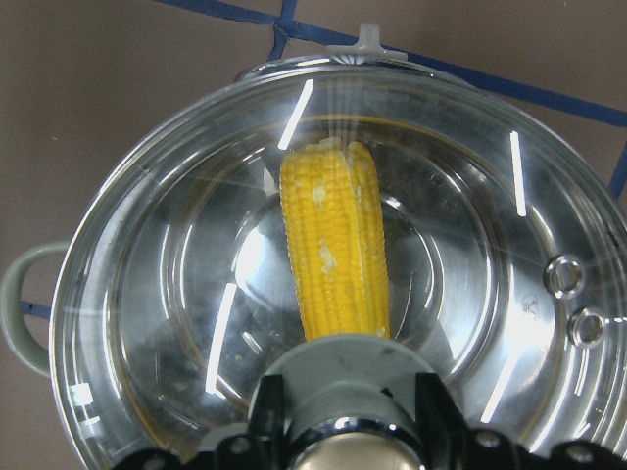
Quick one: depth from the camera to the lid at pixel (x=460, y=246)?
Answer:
26.0 centimeters.
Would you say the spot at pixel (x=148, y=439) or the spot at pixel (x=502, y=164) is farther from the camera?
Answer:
The spot at pixel (x=148, y=439).
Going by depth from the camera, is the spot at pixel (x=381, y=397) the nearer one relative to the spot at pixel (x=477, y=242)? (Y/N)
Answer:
Y.
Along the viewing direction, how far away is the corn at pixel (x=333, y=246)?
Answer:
22.5 centimeters.
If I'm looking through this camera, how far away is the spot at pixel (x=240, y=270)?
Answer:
28.0 centimeters.
